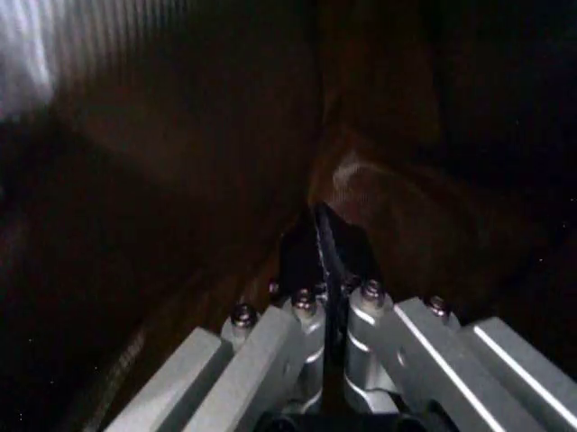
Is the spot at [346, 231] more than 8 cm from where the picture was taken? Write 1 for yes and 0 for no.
1
